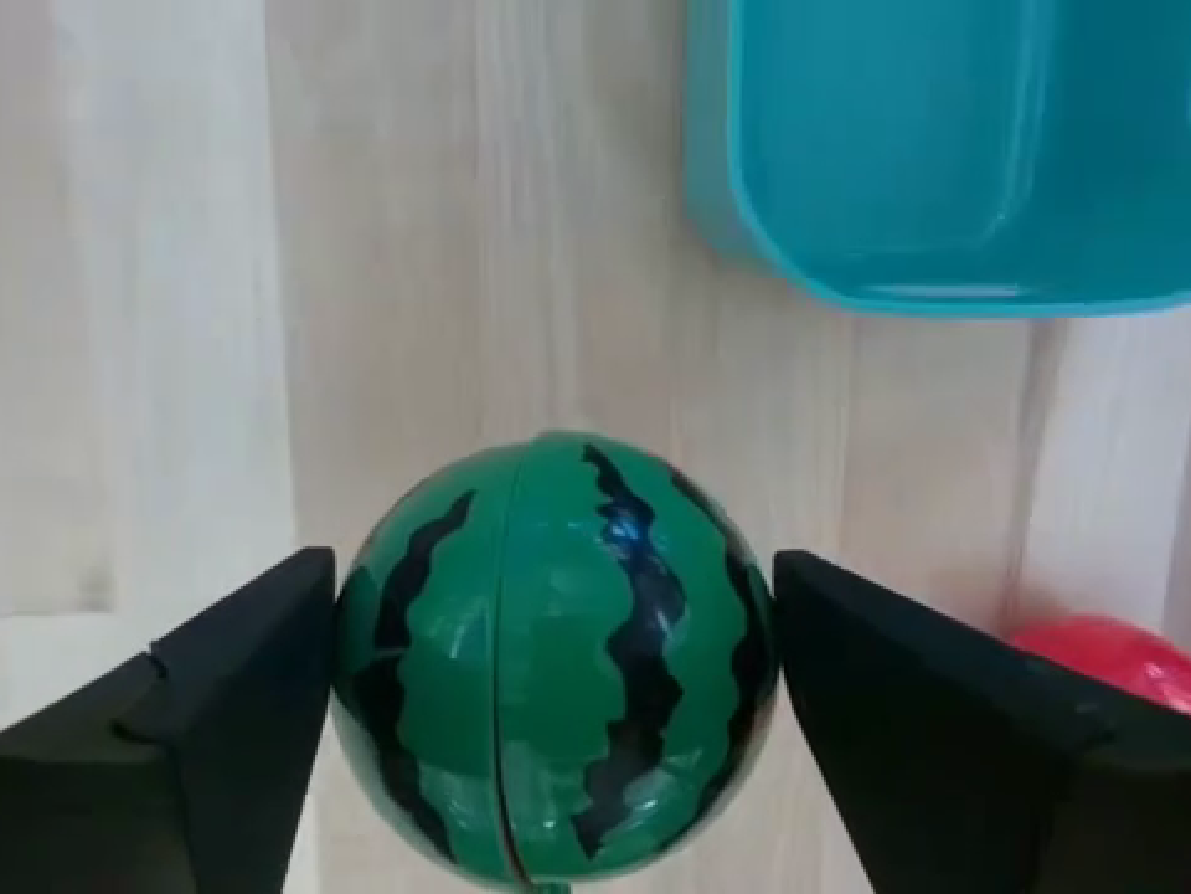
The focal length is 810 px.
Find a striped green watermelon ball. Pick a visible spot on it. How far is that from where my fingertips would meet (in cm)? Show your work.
Where the fingertips would meet: at (569, 594), depth ≈ 11.0 cm
Striped green watermelon ball: at (554, 656), depth ≈ 8.5 cm
Forward = object depth - fingertip depth = 8.5 - 11.0 = -2.5 cm
Right of the fingertips ≈ -0.4 cm
Down from the fingertips ≈ 0.2 cm
Straight-line distance = √(forward² + right² + down²) = √((-2.5)² + (-0.4)² + 0.2²) = 2.5 cm
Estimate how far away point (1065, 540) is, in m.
0.216
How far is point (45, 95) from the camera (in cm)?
18.2
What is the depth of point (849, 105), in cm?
19.1
